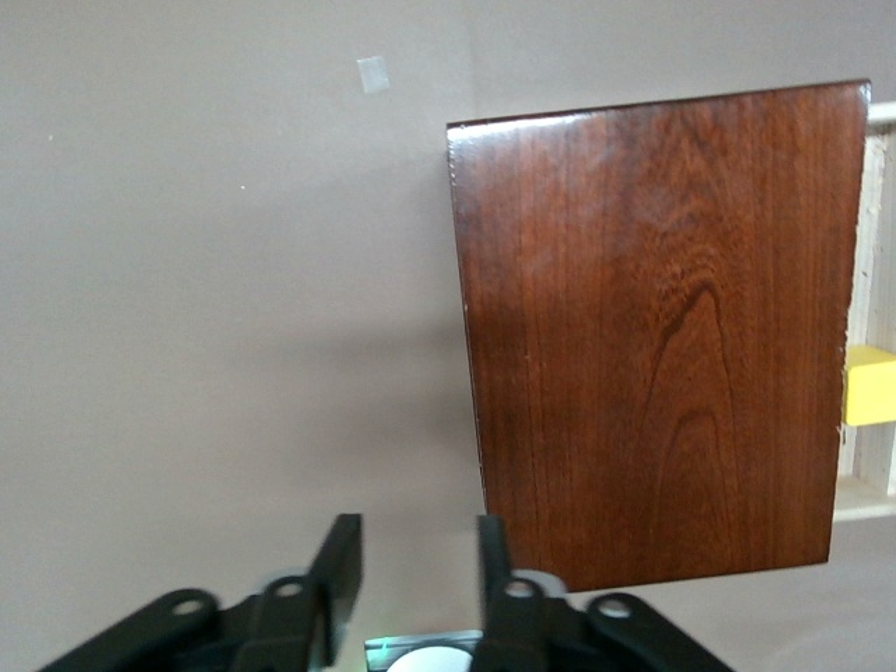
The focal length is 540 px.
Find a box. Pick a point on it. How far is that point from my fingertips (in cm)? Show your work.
Where the fingertips would meet: pixel (418, 547), depth ~ 16.4 cm
Box: pixel (657, 322), depth ~ 35.7 cm
Ahead = object depth - fingertip depth = 35.7 - 16.4 = 19.3 cm
Right of the fingertips ~ 14.6 cm
Down from the fingertips ~ -7.5 cm
Distance = sqrt(ahead**2 + right**2 + down**2) = sqrt(19.3**2 + 14.6**2 + (-7.5)**2) = 25.3 cm
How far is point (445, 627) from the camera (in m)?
0.670
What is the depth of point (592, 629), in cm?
10.7
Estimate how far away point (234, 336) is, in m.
0.566
